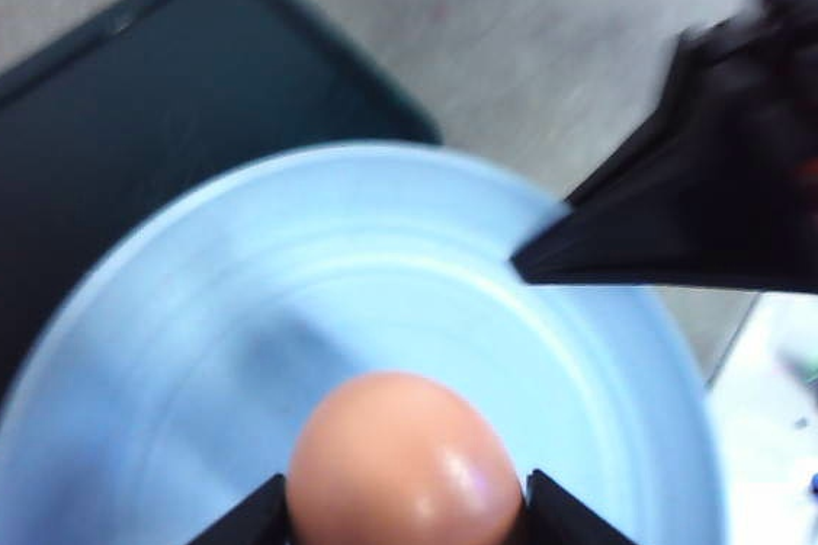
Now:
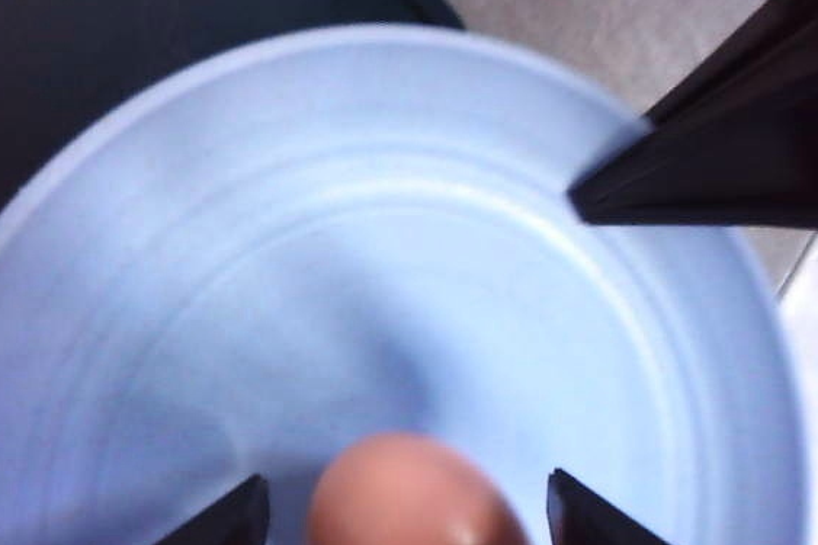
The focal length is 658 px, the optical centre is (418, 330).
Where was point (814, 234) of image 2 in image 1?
[756, 296]
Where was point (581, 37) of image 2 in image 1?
[544, 128]
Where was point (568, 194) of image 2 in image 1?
[510, 260]
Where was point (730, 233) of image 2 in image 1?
[646, 293]
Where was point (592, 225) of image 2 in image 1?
[531, 285]
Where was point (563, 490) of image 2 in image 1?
on the gripper
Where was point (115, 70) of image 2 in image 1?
[146, 164]
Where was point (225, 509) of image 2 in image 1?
on the gripper
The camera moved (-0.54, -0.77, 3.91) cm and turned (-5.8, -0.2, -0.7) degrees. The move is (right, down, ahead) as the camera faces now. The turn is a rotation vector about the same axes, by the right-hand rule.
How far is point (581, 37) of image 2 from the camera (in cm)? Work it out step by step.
Same point in image 1: (544, 128)
Lens distortion: small
Without the rotation = (544, 128) rotated by (5.8, 0.2, 0.7) degrees = (554, 54)
Disparity in x = 554 - 581 = -27 px
Pixels from centre = 554 - 418 = 136 px
Depth = (focal length · move right - pixels from centre · move ahead) / disparity = (658 · (-0.54) - 136 · 3.91) / (-27) = (-355.32 - 531.76) / (-27) = -887.08 / (-27) = 32.9 cm
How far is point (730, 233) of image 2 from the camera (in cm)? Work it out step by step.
Same point in image 1: (646, 293)
Lens distortion: small
Without the rotation = (646, 293) rotated by (5.8, 0.2, 0.7) degrees = (652, 228)
Disparity in x = 652 - 730 = -78 px
Pixels from centre = 652 - 418 = 234 px
Depth = (focal length · move right - pixels from centre · move ahead) / disparity = (658 · (-0.54) - 234 · 3.91) / (-78) = (-355.32 - 914.94) / (-78) = -1270.26 / (-78) = 16.3 cm
